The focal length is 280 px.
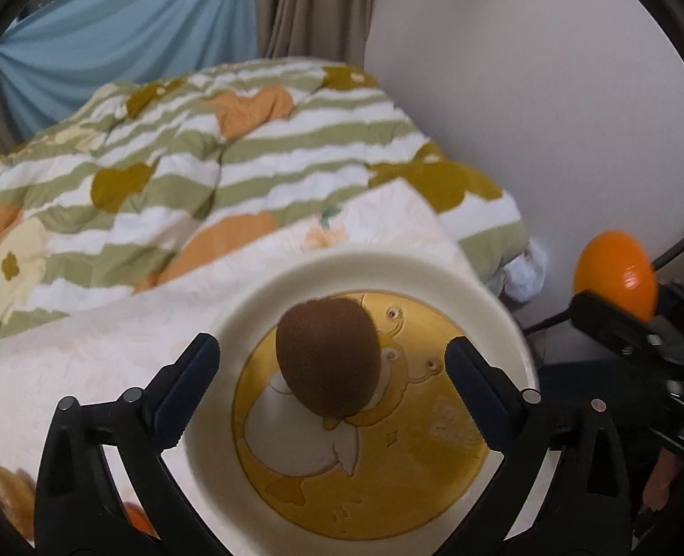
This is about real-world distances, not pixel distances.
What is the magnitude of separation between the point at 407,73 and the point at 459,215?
2.317ft

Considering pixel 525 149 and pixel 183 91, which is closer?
pixel 525 149

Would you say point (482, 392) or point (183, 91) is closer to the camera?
point (482, 392)

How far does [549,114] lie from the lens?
0.393m

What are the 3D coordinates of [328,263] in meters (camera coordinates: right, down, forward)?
(-0.008, -0.008, 0.160)

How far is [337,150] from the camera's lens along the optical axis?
52.9 centimetres

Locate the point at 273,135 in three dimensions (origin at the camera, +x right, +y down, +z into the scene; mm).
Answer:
(-153, -320, 552)

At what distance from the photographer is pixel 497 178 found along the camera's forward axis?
614 millimetres

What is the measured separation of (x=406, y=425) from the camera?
0.477 feet

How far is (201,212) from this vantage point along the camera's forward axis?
1.372ft

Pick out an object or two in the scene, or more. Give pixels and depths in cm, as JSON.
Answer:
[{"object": "plate", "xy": [493, 307], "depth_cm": 15.6}]

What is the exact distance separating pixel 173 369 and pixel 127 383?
0.110m

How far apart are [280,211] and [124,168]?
1.436ft

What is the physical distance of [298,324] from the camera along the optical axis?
126mm

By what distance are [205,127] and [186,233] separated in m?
0.251

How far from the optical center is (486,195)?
37.7 centimetres

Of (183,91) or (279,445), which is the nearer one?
(279,445)

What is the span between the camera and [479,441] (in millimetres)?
141
